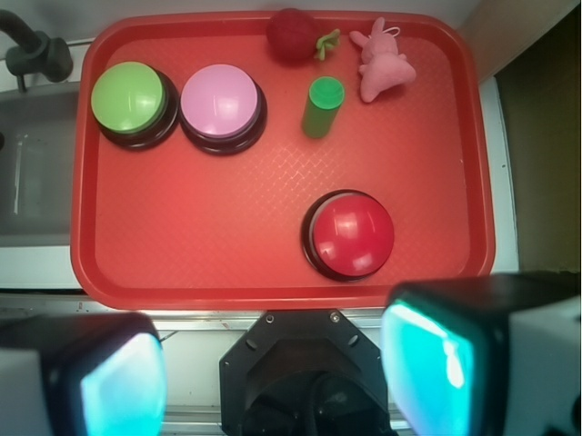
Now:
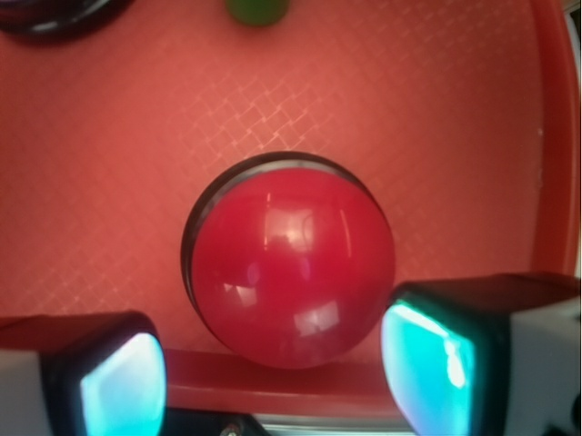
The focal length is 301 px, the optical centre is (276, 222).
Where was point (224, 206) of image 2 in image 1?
[322, 214]
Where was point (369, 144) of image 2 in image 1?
[375, 182]
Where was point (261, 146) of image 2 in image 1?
[327, 189]
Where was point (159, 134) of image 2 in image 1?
[282, 190]
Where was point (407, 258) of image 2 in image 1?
[401, 231]
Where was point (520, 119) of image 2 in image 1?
[449, 157]
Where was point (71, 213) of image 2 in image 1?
[247, 229]
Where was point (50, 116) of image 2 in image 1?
[233, 187]
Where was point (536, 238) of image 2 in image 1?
[468, 214]
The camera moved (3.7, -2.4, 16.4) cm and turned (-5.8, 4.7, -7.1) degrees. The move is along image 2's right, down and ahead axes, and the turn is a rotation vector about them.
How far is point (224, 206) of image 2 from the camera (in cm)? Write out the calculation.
Same point in image 1: (322, 214)
Lens distortion: small
With the camera's turn undone = (322, 214) rotated by (5.8, -4.7, 7.1) degrees = (300, 188)
Disparity in x = 300 − 224 = 76 px
Pixels from centre = 300 − 276 = 24 px
Depth = (focal length × move right − pixels from centre × move ahead) / disparity = (301 × 3.7 − 24 × 16.4) / 76 = (1113.7 − 393.6) / 76 = 720.1 / 76 = 9.5 cm
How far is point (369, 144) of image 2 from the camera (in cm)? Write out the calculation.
Same point in image 1: (375, 182)
Lens distortion: small
With the camera's turn undone = (375, 182) rotated by (5.8, -4.7, 7.1) degrees = (356, 163)
Disparity in y = 163 − 144 = 19 px
Pixels from centre = 163 − 222 = -59 px
Depth = (focal length × move down − pixels from centre × move ahead) / disparity = (301 × (-2.4) − (-59) × 16.4) / 19 = (-722.4 − (-967.6)) / 19 = 245.2 / 19 = 12.9 cm
